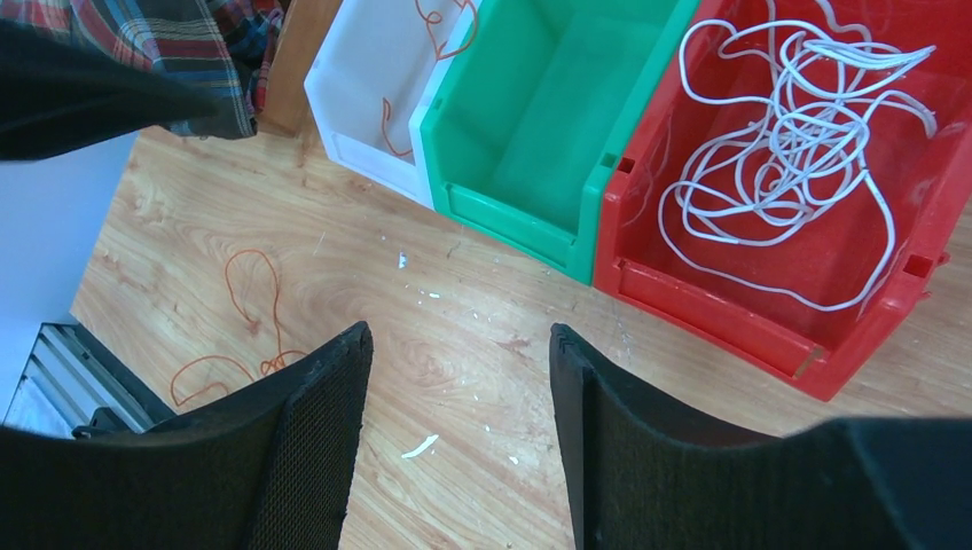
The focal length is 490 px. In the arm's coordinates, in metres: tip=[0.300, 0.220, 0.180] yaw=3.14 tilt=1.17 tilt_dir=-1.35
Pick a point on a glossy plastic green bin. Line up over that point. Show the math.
Glossy plastic green bin: at (548, 86)
Spot straight below the gripper: (603, 366)
Offset right in the image ≈ -0.024 m
Offset up in the image ≈ 0.192 m
Image right, in the arm's axes = (cos(yaw), sin(yaw)) = (cos(3.14), sin(3.14)) = (-1.000, 0.002)
Image up, in the arm's axes = (-sin(yaw), cos(yaw)) = (-0.002, -1.000)
Move = offset right × image right + offset up × image up = -0.024 × (-1.000, 0.002) + 0.192 × (-0.002, -1.000) = (0.024, -0.192) m
Goal = tip + move = (0.300, 0.220) + (0.024, -0.192) = (0.324, 0.028) m
Distance to move = √(0.024² + (-0.192)²) = 0.193 m
Already lined up (within 0.02 m)? 0.193 ≥ 0.02, so no
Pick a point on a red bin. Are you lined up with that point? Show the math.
Red bin: at (812, 346)
Spot straight below the gripper: (603, 366)
Offset right in the image ≈ 0.102 m
Offset up in the image ≈ 0.003 m
Image right, in the arm's axes = (cos(yaw), sin(yaw)) = (cos(3.14), sin(3.14)) = (-1.000, 0.002)
Image up, in the arm's axes = (-sin(yaw), cos(yaw)) = (-0.002, -1.000)
Move = offset right × image right + offset up × image up = 0.102 × (-1.000, 0.002) + 0.003 × (-0.002, -1.000) = (-0.102, -0.003) m
Goal = tip + move = (0.300, 0.220) + (-0.102, -0.003) = (0.198, 0.217) m
Distance to move = √((-0.102)² + (-0.003)²) = 0.102 m
Lined up (within 0.02 m)? 0.102 ≥ 0.02, so no
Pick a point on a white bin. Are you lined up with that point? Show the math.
White bin: at (369, 79)
Spot straight below the gripper: (603, 366)
Offset right in the image ≈ -0.156 m
Offset up in the image ≈ 0.220 m
Image right, in the arm's axes = (cos(yaw), sin(yaw)) = (cos(3.14), sin(3.14)) = (-1.000, 0.002)
Image up, in the arm's axes = (-sin(yaw), cos(yaw)) = (-0.002, -1.000)
Move = offset right × image right + offset up × image up = -0.156 × (-1.000, 0.002) + 0.220 × (-0.002, -1.000) = (0.156, -0.220) m
Goal = tip + move = (0.300, 0.220) + (0.156, -0.220) = (0.456, 0.000) m
Distance to move = √(0.156² + (-0.220)²) = 0.270 m
Lined up (within 0.02 m)? 0.270 ≥ 0.02, so no
